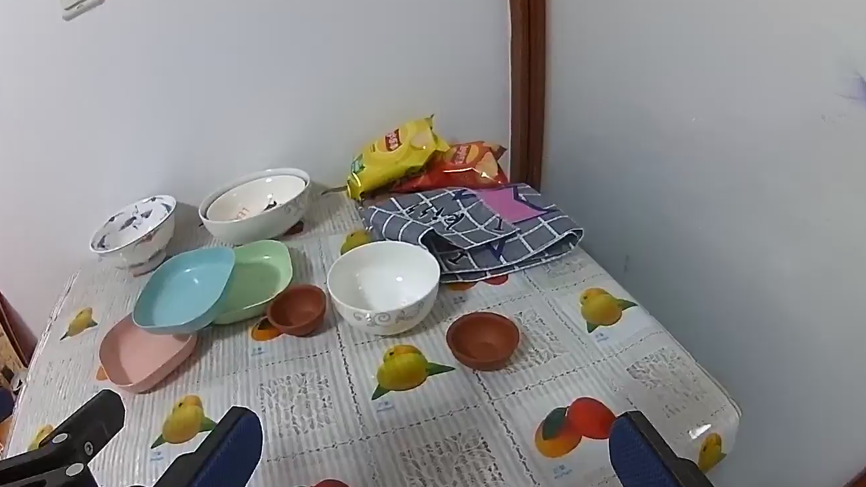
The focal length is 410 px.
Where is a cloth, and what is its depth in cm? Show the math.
Location: (481, 234)
Edges: (388, 239), (577, 227)
Apparent size = √((577 - 388)² + (239 - 227)²) = 189 px
True size ≈ 24.9 cm
Distance = focal length · true size / apparent size = 410 · 24.9 / 189 = 54.0 cm
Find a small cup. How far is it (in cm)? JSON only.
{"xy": [296, 311], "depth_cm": 47.2}
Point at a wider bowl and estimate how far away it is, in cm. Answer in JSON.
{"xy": [182, 296], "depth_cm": 46.3}
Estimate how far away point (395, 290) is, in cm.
48.9
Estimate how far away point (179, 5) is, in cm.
46.0
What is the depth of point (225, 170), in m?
0.67
